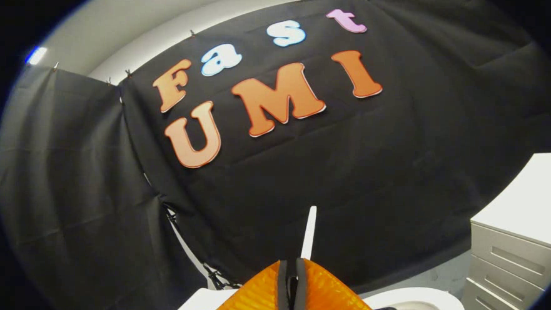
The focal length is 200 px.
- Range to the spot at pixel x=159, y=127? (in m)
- 1.113 metres
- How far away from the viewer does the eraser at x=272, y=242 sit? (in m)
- not found
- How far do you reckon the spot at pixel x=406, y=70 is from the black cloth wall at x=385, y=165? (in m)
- 0.626 metres
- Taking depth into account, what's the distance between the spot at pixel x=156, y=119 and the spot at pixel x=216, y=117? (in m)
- 0.453 metres
